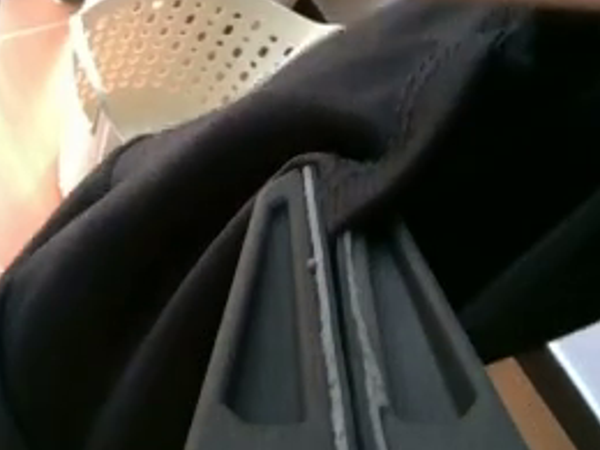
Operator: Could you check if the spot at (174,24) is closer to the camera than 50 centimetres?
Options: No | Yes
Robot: No
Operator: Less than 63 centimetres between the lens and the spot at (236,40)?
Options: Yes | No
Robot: No
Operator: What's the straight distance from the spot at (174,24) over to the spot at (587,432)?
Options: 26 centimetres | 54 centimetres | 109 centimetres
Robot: 109 centimetres
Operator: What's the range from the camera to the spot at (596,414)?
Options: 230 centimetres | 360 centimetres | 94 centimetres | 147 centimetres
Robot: 147 centimetres
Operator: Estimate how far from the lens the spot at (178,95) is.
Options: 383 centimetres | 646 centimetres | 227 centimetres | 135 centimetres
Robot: 135 centimetres
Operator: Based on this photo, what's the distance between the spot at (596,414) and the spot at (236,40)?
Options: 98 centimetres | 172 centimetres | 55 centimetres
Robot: 98 centimetres
